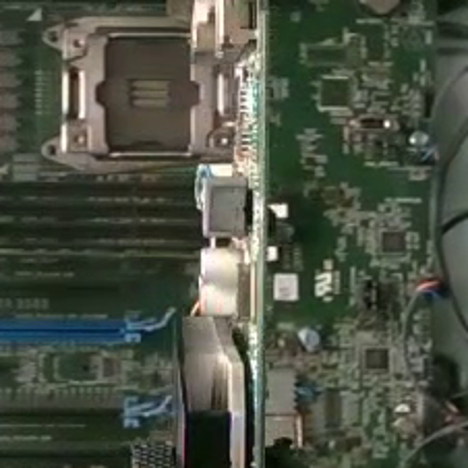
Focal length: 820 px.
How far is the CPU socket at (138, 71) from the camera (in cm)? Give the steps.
Real size ≈ 7.4 cm
Edges: (138, 17), (138, 168)
Size in pixels = 168 - 17 = 151 px
Distance from the camera = focal length * real size / size in pixels = 820 * 7.4 / 151 = 40.2 cm
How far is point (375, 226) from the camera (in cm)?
40.6
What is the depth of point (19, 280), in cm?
39.9
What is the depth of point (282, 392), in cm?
40.1
